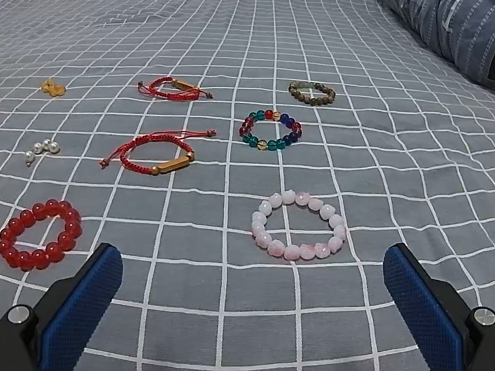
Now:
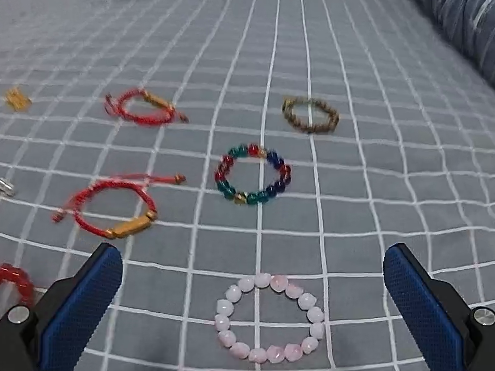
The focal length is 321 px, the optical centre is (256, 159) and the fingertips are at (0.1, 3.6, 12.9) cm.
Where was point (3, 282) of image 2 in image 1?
[46, 218]
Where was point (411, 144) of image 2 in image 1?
[397, 111]
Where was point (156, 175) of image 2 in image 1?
[191, 131]
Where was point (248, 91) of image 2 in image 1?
[259, 78]
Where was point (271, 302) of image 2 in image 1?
[297, 215]
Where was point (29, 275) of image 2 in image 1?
[75, 207]
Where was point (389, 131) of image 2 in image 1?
[378, 104]
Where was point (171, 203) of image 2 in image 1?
[205, 150]
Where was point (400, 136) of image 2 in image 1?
[387, 107]
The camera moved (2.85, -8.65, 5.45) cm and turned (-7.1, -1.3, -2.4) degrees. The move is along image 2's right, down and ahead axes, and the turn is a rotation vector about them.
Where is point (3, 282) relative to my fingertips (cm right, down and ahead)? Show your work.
In image 1: (46, 218)
Lens distortion: too large to triangulate
Estimated depth ≈ 18.4 cm
Right of the camera ≈ -20.5 cm
Down from the camera ≈ 10.0 cm
From the fingertips = (right, down, depth) − fingertips = (-20.5, 10.0, 18.4) − (0.1, 3.6, 12.9) = (-20.6, 6.4, 5.5) cm
Between the fingers? no
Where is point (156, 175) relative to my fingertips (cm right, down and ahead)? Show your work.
In image 1: (191, 131)
Lens distortion: small
Corrected for the turn = (191, 131) rotated by (7.1, 1.3, 2.4) degrees = (199, 88)
Parallax in y = 88 − 175 = -87 px
Pixels from centre = 88 − 159 = -71 px
Depth = (focal length × move down − pixels from centre × move ahead) / parallax = (321 × (-8.65) − (-71) × 5.45) / (-87) = (-2776.65 − (-386.95)) / (-87) = -2389.7 / (-87) = 27.5 cm
Right of the camera ≈ -8.9 cm
Down from the camera ≈ 1.5 cm
From the fingertips = (right, down, depth) − fingertips = (-8.9, 1.5, 27.5) − (0.1, 3.6, 12.9) = (-9.0, -2.1, 14.6) cm
Between the fingers? no
